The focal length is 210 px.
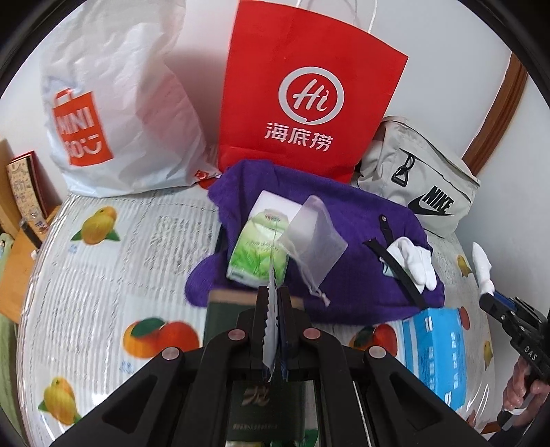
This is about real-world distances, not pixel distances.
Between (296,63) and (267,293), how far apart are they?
252mm

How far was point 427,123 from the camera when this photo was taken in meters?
0.362

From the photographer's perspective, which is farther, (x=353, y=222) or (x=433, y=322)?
(x=353, y=222)

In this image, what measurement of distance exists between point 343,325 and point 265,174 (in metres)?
0.229

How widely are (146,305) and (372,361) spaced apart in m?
0.213

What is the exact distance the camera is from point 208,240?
25.2cm

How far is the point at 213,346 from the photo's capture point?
70 millimetres

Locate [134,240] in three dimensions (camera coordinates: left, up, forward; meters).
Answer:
(0.172, -0.002, 0.225)

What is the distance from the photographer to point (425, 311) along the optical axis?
0.668 ft

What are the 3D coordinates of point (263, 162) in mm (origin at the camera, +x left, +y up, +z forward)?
(13, 114, 300)

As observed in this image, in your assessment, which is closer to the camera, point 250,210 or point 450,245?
point 250,210

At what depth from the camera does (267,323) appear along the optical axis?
8.7cm

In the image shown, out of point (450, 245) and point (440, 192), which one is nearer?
point (440, 192)

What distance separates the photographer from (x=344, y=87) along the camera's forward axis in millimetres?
208

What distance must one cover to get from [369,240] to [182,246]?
26.7cm

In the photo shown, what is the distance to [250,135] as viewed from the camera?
276 mm

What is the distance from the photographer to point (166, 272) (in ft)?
0.705

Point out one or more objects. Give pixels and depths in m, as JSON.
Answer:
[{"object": "purple towel", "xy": [344, 213], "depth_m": 0.333}, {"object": "white MINISO bag", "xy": [113, 103], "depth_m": 0.125}, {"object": "grey Nike bag", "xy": [423, 186], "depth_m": 0.318}, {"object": "red paper bag", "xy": [309, 96], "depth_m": 0.223}, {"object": "fruit-print tablecloth", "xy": [103, 275], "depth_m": 0.188}, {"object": "dark green box", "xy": [220, 309], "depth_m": 0.149}]
